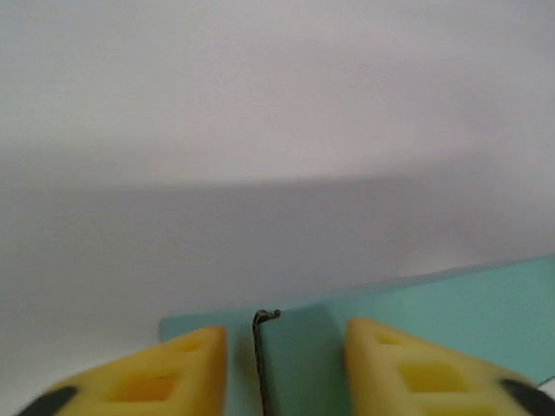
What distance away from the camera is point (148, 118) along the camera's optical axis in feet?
0.638

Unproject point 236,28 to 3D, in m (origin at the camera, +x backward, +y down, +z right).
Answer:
(-0.240, -0.113, -0.026)

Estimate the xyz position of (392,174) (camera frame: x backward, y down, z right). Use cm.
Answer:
(-27.1, -2.4, 8.1)

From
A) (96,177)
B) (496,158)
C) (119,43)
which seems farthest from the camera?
(496,158)

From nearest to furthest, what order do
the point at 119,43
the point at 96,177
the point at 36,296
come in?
the point at 36,296 → the point at 96,177 → the point at 119,43

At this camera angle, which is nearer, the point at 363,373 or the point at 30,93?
the point at 363,373

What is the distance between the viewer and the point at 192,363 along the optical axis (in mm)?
72

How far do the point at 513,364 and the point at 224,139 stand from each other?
0.165m

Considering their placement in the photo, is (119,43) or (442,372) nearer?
(442,372)

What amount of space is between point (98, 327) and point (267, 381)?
0.338ft

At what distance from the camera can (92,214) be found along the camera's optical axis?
0.169m

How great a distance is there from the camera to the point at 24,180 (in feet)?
0.525

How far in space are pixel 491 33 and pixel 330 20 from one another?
0.772ft

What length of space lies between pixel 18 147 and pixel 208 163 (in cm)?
8.6

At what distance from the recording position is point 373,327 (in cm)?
8.6

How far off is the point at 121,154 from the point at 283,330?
0.132m

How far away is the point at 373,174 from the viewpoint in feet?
0.860

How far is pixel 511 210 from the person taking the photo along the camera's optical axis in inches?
13.04

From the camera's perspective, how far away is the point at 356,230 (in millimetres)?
240

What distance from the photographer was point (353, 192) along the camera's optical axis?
248 millimetres

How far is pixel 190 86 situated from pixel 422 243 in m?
0.184

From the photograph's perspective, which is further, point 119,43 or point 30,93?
point 119,43

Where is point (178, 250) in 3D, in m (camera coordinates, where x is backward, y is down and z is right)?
(-0.183, 0.020, -0.048)
